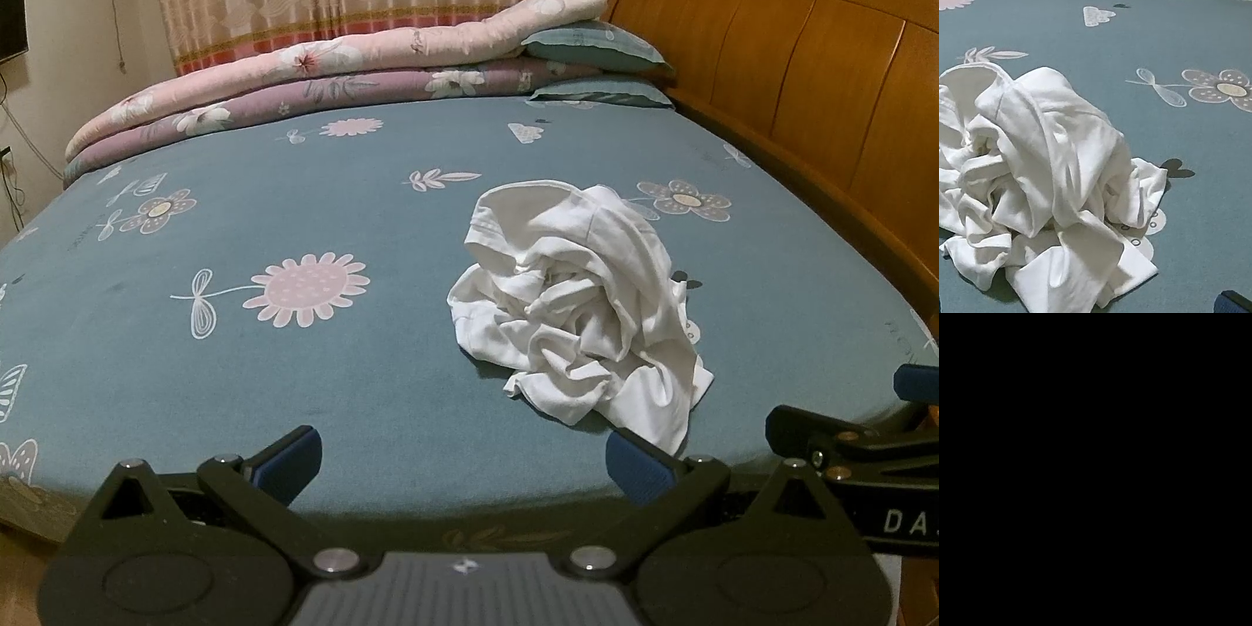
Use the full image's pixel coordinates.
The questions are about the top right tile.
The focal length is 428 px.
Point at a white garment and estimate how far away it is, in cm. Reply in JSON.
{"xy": [1036, 190], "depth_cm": 32.9}
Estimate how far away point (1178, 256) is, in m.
0.385
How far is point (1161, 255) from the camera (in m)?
0.386
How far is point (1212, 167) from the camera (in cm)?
48.3
